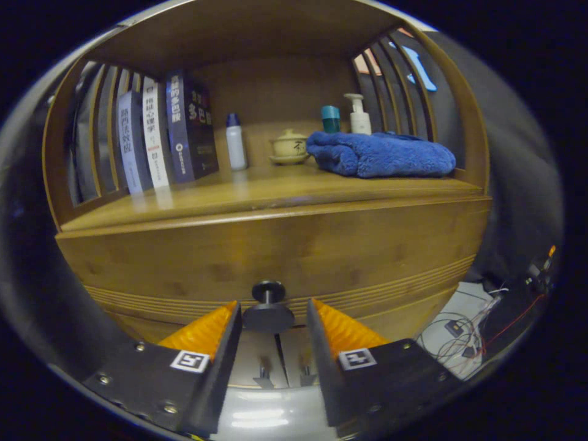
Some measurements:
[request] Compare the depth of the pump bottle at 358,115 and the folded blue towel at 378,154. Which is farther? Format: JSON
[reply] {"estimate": "pump bottle"}
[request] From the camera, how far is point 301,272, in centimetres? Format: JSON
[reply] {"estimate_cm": 14.9}
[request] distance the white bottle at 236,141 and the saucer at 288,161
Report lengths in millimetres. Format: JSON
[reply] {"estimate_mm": 111}
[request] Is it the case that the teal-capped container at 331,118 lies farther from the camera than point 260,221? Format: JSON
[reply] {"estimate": true}
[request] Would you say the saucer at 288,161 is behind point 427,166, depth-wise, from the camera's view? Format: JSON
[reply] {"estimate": true}
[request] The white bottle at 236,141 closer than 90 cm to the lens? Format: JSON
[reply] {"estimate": true}
